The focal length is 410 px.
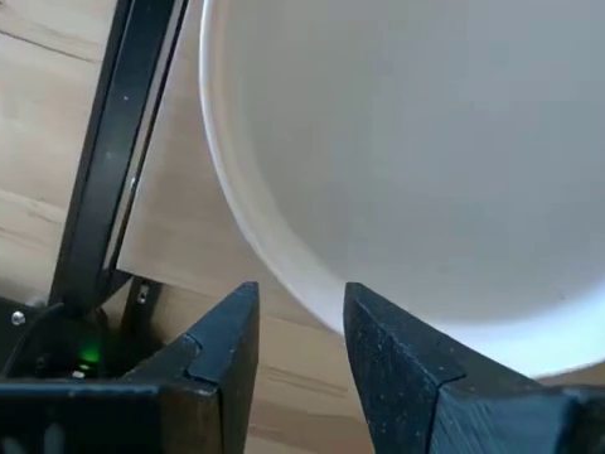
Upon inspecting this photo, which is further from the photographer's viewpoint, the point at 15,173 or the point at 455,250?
the point at 15,173

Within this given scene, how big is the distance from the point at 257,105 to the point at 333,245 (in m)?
0.058

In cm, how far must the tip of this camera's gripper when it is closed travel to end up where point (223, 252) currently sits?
6.3

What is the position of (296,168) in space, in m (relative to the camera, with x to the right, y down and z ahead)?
(-0.002, -0.021, 0.150)

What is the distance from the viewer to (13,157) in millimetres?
278

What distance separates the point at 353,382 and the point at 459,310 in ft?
0.703

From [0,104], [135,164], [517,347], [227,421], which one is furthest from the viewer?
[0,104]

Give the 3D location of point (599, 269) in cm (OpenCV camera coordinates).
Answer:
(10.7, 1.5, 15.5)

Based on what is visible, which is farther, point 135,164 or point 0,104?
point 0,104

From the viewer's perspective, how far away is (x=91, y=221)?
12.3 centimetres

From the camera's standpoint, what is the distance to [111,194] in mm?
122

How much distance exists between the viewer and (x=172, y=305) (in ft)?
1.032

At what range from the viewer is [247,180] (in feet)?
0.461

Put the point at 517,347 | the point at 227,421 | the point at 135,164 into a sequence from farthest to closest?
the point at 517,347
the point at 135,164
the point at 227,421

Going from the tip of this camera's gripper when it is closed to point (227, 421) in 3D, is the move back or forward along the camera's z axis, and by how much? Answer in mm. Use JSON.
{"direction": "back", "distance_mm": 50}

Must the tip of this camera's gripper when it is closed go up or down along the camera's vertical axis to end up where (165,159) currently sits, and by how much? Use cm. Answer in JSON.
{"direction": "up", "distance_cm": 4.6}

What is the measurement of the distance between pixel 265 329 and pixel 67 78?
9.28 inches

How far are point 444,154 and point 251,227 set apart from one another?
7.7cm

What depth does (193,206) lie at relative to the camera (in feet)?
0.512

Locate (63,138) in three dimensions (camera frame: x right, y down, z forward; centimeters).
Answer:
(-17.1, -6.4, 27.9)

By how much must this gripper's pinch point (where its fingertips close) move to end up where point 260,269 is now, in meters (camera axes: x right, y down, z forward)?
(-0.019, -0.003, 0.056)

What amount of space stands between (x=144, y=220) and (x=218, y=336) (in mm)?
98

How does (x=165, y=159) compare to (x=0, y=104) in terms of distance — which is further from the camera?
(x=0, y=104)

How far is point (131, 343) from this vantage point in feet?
0.982

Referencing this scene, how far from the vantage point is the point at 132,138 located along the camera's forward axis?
119mm

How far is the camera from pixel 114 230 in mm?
127

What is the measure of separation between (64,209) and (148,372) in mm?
279
